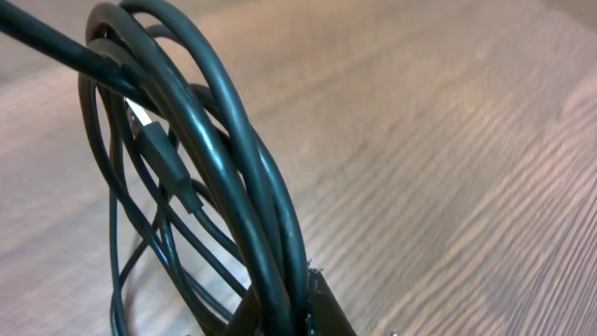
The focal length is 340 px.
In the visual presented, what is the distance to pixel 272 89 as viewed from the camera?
36.3cm

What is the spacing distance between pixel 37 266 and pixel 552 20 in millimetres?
748

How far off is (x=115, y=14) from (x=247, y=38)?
1.127 ft

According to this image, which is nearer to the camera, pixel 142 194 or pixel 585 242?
pixel 142 194

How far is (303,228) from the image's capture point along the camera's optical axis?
284mm

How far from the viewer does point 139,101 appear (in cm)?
8.4

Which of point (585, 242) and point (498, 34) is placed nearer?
point (585, 242)

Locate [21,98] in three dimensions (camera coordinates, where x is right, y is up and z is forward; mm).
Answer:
(-258, 64, 307)

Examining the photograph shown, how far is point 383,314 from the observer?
0.26 meters

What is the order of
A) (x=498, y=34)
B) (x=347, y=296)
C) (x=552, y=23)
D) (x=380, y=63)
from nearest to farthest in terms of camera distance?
(x=347, y=296)
(x=380, y=63)
(x=498, y=34)
(x=552, y=23)

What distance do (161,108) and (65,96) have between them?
31.5 centimetres

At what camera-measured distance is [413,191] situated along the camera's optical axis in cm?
32.2

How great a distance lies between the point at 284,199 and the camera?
0.08 metres

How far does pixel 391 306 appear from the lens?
0.26m

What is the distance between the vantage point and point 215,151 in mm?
69

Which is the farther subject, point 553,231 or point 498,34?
point 498,34

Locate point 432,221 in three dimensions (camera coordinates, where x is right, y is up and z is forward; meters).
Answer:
(0.123, -0.049, 0.308)

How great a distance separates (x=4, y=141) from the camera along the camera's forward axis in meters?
0.28

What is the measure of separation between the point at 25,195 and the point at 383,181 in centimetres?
30.3

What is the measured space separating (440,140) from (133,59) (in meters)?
0.34

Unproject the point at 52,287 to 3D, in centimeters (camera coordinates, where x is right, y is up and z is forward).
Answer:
(-17.1, -8.3, 23.1)

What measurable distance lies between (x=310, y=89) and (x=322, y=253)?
0.18 metres

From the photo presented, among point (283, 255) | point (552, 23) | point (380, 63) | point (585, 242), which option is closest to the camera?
point (283, 255)
